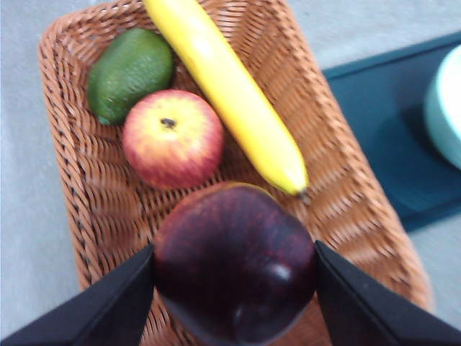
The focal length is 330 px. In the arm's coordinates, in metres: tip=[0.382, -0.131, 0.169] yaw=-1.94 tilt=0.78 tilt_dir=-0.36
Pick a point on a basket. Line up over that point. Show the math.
Basket: at (360, 209)
Where the gripper would land: (238, 252)
Offset right in the picture ≈ 0.083 m
Offset up in the picture ≈ 0.045 m
Picture right, in the arm's axes = (cos(yaw), sin(yaw)) = (cos(-1.94), sin(-1.94)) = (-0.361, -0.933)
Picture up, in the arm's axes = (-sin(yaw), cos(yaw)) = (0.933, -0.361)
Move = offset right * picture right + offset up * picture up = 0.083 * (-0.361, -0.933) + 0.045 * (0.933, -0.361) = (0.012, -0.094) m
New position = tip + move = (0.382, -0.131) + (0.012, -0.094) = (0.394, -0.225) m
Distance to move = sqrt(0.012^2 + (-0.094)^2) = 0.095 m
Already lined up (within 0.02 m)? 0.095 >= 0.02, so no
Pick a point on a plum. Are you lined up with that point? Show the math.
Plum: at (235, 267)
Where the gripper would land: (238, 252)
Offset right in the picture ≈ 0.000 m
Offset up in the picture ≈ -0.010 m
Picture right, in the arm's axes = (cos(yaw), sin(yaw)) = (cos(-1.94), sin(-1.94)) = (-0.361, -0.933)
Picture up, in the arm's axes = (-sin(yaw), cos(yaw)) = (0.933, -0.361)
Move = offset right * picture right + offset up * picture up = 0.000 * (-0.361, -0.933) + (-0.010) * (0.933, -0.361) = (-0.009, 0.004) m
New position = tip + move = (0.382, -0.131) + (-0.009, 0.004) = (0.373, -0.127) m
Distance to move = sqrt((-0.009)^2 + 0.004^2) = 0.010 m
Lined up (within 0.02 m)? 0.010 < 0.02, so yes
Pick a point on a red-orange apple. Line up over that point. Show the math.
Red-orange apple: at (173, 136)
Where the gripper would land: (238, 252)
Offset right in the picture ≈ -0.041 m
Offset up in the picture ≈ 0.085 m
Picture right, in the arm's axes = (cos(yaw), sin(yaw)) = (cos(-1.94), sin(-1.94)) = (-0.361, -0.933)
Picture up, in the arm's axes = (-sin(yaw), cos(yaw)) = (0.933, -0.361)
Move = offset right * picture right + offset up * picture up = -0.041 * (-0.361, -0.933) + 0.085 * (0.933, -0.361) = (0.094, 0.008) m
New position = tip + move = (0.382, -0.131) + (0.094, 0.008) = (0.476, -0.123) m
Distance to move = sqrt(0.094^2 + 0.008^2) = 0.094 m
Already lined up (within 0.02 m)? 0.094 >= 0.02, so no
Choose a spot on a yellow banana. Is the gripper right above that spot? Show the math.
Yellow banana: at (230, 94)
Where the gripper would land: (238, 252)
Offset right in the picture ≈ -0.005 m
Offset up in the picture ≈ 0.133 m
Picture right, in the arm's axes = (cos(yaw), sin(yaw)) = (cos(-1.94), sin(-1.94)) = (-0.361, -0.933)
Picture up, in the arm's axes = (-sin(yaw), cos(yaw)) = (0.933, -0.361)
Move = offset right * picture right + offset up * picture up = -0.005 * (-0.361, -0.933) + 0.133 * (0.933, -0.361) = (0.126, -0.043) m
New position = tip + move = (0.382, -0.131) + (0.126, -0.043) = (0.508, -0.174) m
Distance to move = sqrt(0.126^2 + (-0.043)^2) = 0.133 m
Lined up (within 0.02 m)? 0.133 >= 0.02, so no
